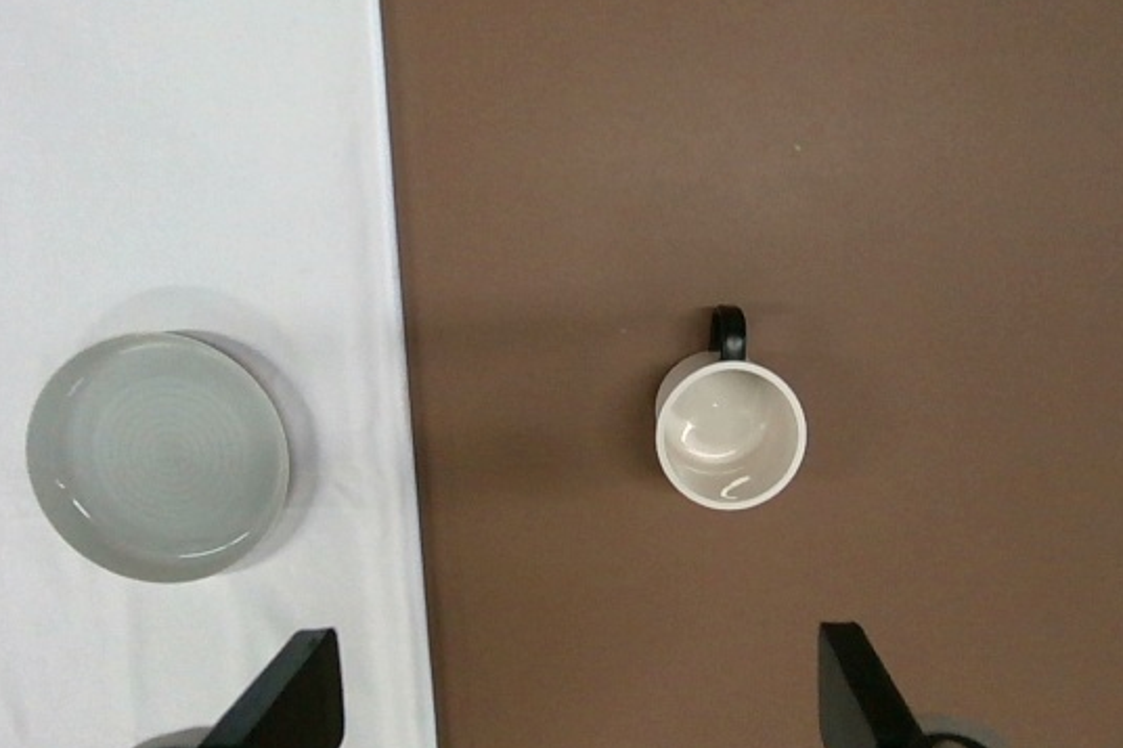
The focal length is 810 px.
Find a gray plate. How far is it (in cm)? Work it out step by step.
Pixel: (156, 436)
Edges: (64, 364), (248, 548)
Size in the image = sqrt((248 - 64)**2 + (548 - 364)**2) = 260 px
True size ~ 18.4 cm
Distance = focal length * true size / size in the image = 810 * 18.4 / 260 = 57.3 cm
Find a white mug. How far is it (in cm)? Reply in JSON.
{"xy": [728, 415], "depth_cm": 58.2}
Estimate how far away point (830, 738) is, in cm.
13.9
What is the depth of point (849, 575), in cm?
60.3
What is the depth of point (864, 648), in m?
0.135
